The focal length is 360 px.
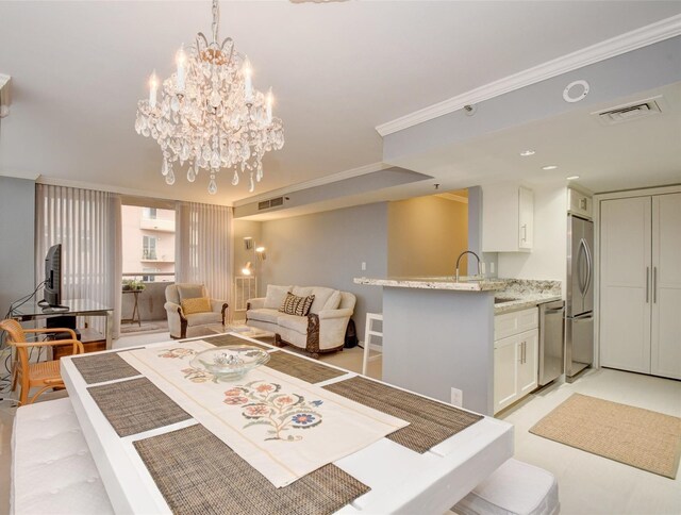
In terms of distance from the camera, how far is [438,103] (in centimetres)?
271

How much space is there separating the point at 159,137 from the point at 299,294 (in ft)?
13.4

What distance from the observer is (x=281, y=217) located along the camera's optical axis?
23.0ft

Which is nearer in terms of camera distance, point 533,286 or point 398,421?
point 398,421

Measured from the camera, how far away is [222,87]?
2.01 meters

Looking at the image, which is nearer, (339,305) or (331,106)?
(331,106)

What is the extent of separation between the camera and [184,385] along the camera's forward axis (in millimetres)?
1486

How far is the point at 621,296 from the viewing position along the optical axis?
4227mm

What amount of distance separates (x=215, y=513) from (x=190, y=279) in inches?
262

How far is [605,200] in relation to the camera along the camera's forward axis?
14.3 ft

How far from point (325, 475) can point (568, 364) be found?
3.81 m

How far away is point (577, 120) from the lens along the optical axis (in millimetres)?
2252

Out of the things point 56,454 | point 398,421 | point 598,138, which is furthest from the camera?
point 598,138

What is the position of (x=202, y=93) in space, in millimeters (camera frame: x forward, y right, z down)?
(1931, -739, -881)

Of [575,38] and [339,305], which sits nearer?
[575,38]

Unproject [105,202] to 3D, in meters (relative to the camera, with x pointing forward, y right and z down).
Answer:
(5.94, -3.87, -0.90)

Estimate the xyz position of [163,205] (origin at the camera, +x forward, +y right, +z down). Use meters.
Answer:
(6.95, -3.42, -1.00)

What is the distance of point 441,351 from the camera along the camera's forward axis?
2.81 m

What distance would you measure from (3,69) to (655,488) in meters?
4.69

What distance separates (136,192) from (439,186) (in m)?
4.99

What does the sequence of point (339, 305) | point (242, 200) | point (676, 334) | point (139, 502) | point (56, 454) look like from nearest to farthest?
point (139, 502) → point (56, 454) → point (676, 334) → point (339, 305) → point (242, 200)

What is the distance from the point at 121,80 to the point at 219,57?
1.10m

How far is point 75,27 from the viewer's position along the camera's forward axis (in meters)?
1.88
